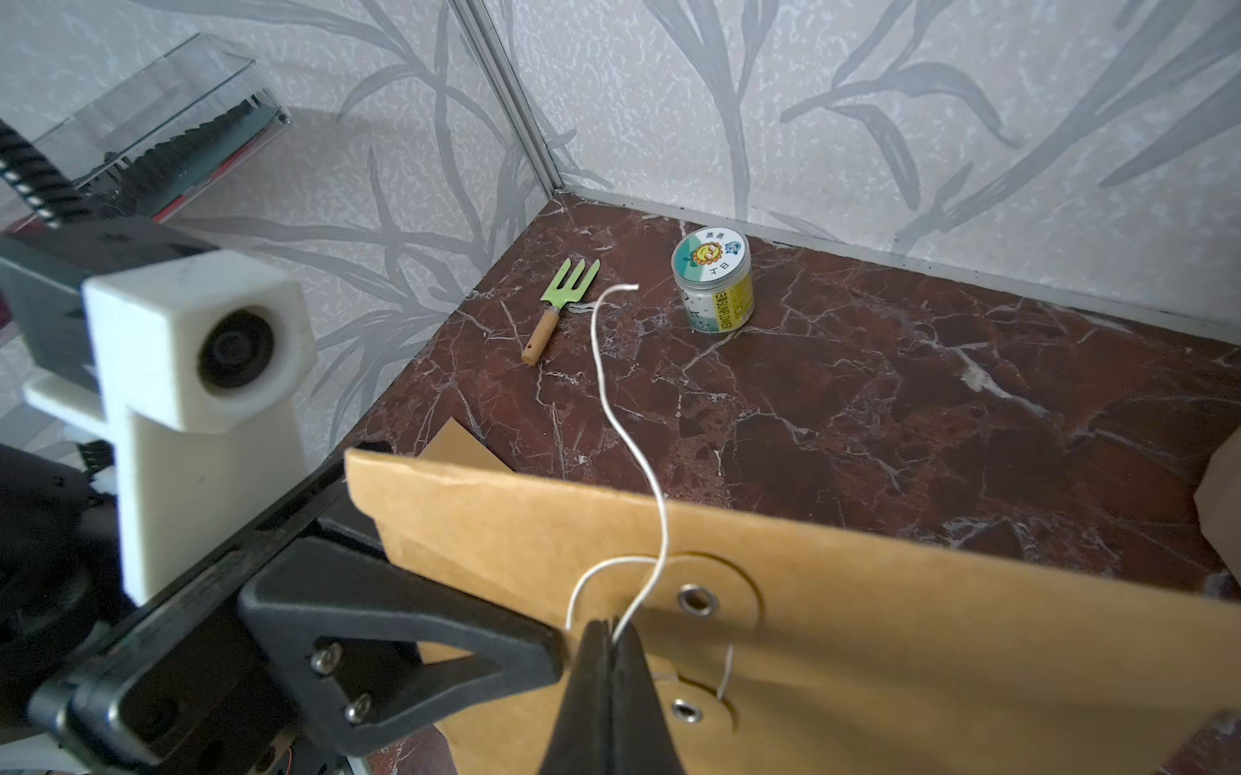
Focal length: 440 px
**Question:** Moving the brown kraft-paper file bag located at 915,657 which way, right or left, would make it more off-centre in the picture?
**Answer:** right

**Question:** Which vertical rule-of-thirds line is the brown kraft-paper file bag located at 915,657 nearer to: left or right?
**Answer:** right

